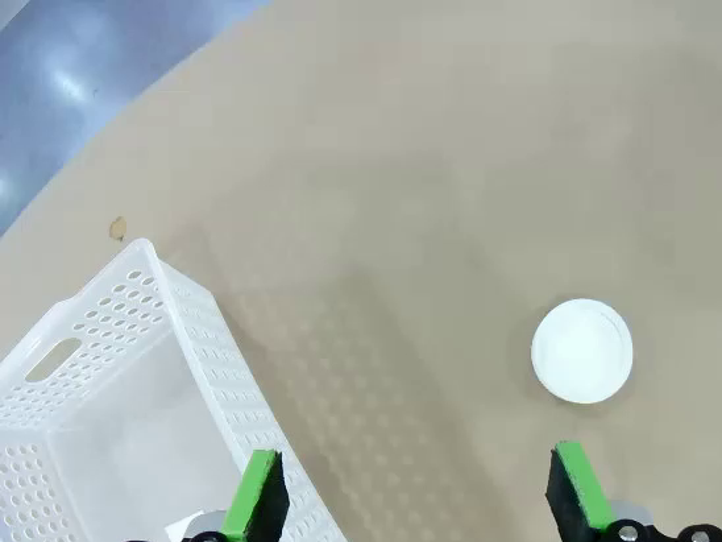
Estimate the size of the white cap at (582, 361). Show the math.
Physical size ≈ 5.6 cm
Opposite edges: (582, 298), (582, 404)
Apparent size = 404 − 298 = 106 px
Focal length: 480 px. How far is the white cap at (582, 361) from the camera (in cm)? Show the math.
Depth = focal length × physical size ÷ apparent size = 480 × 5.6 ÷ 106 = 25.4 cm
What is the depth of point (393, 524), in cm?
24.9
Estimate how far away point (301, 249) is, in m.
0.273
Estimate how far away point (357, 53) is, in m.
0.288
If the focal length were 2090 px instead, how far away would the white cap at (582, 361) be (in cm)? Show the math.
Depth = focal length × physical size ÷ apparent size = 2090 × 5.6 ÷ 106 = 110.4 cm
